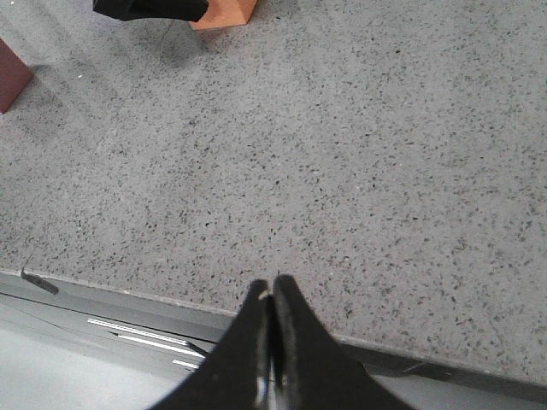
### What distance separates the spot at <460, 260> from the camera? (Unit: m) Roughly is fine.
Approximately 0.22 m

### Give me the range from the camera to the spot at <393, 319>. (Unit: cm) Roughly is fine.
Approximately 21 cm

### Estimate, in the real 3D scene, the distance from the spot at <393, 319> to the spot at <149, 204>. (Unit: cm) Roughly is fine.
Approximately 19 cm

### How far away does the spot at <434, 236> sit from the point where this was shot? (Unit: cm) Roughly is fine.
Approximately 23 cm

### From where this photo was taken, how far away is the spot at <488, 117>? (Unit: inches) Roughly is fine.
Approximately 10 in

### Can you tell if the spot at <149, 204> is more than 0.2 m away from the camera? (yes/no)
Yes

